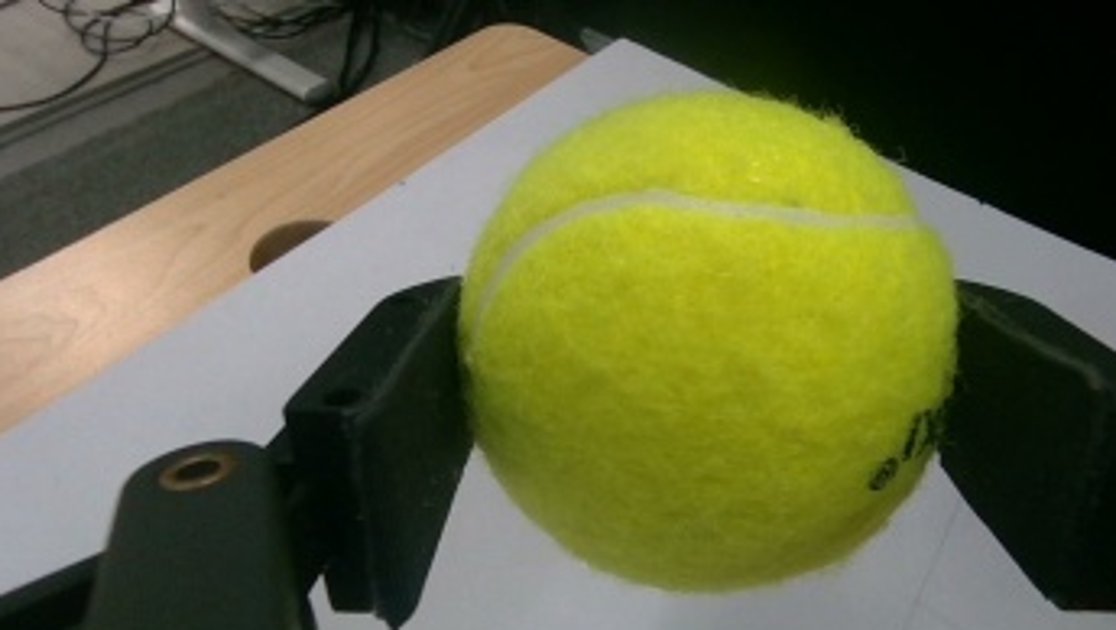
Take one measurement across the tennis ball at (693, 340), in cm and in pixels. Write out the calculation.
Actual size ≈ 6.6 cm
Opposite edges: (462, 340), (952, 340)
Size in pixels = 952 − 462 = 490 px
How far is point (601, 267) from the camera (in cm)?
8.2
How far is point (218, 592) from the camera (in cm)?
5.7
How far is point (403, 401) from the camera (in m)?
0.083
